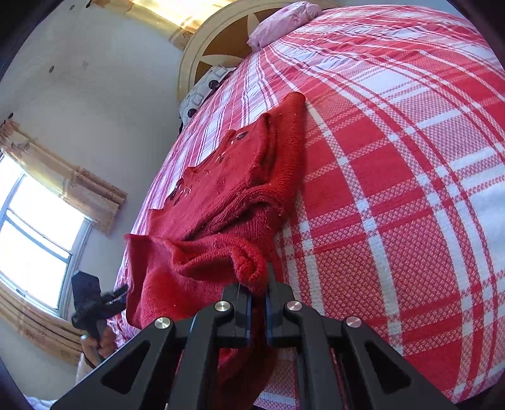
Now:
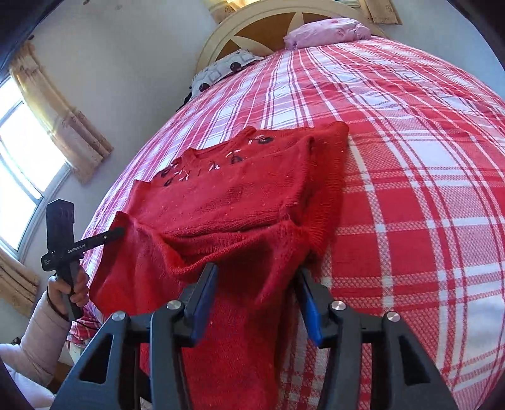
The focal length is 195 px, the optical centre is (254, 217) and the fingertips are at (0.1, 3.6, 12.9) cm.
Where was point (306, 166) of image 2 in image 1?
[263, 136]
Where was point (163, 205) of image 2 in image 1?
[173, 219]
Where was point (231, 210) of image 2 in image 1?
[218, 197]
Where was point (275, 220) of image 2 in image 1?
[244, 187]
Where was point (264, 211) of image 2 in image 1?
[236, 184]
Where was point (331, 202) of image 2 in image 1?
[291, 157]
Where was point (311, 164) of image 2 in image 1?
[270, 135]
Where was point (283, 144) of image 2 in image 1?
[252, 130]
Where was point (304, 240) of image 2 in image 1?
[271, 193]
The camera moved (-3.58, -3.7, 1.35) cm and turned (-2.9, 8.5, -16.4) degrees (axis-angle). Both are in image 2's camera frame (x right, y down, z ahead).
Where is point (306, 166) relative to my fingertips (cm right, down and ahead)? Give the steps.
Match in image 1: (263, 136)
Lens distortion: small
With the camera's turn undone = (263, 136) rotated by (2.9, -8.5, 16.4) degrees = (259, 127)
Parallax in x = 259 - 306 = -47 px
Pixels from centre = 259 - 254 = 5 px
Depth = (focal length · move right - pixels from centre · move ahead) / parallax = (195 · (-3.58) - 5 · 1.35) / (-47) = (-698.1 - 6.75) / (-47) = -704.85 / (-47) = 15.0 cm
Right of the camera ≈ 4.2 cm
Down from the camera ≈ -4.2 cm
Offset = (right, down, depth) - fingertips = (4.2, -4.2, 15.0) - (0.1, 3.6, 12.9) = (4.1, -7.8, 2.1) cm
If I closed now, would that point be between the fingertips? no
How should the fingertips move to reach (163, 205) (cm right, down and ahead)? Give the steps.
Match in image 1: (173, 219)
Lens distortion: small
With the camera's turn undone = (173, 219) rotated by (2.9, -8.5, 16.4) degrees = (141, 180)
Parallax in y = 180 - 205 = -25 px
Pixels from centre = 180 - 217 = -37 px
Depth = (focal length · move down - pixels from centre · move ahead) / parallax = (195 · (-3.7) - (-37) · 1.35) / (-25) = (-721.5 - (-49.95)) / (-25) = -671.55 / (-25) = 26.9 cm
Right of the camera ≈ -13.5 cm
Down from the camera ≈ -1.8 cm
Offset = (right, down, depth) - fingertips = (-13.5, -1.8, 26.9) - (0.1, 3.6, 12.9) = (-13.6, -5.4, 14.0) cm
If I closed now, would that point be between the fingertips? no
